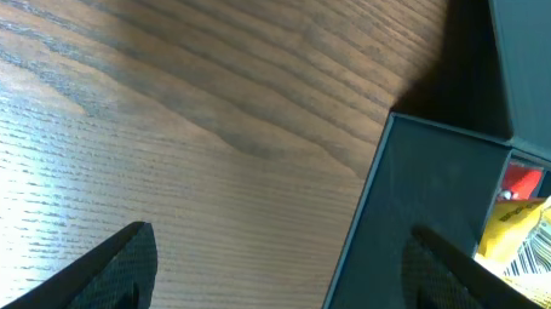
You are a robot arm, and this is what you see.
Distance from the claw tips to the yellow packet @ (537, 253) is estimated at 18.8 centimeters.
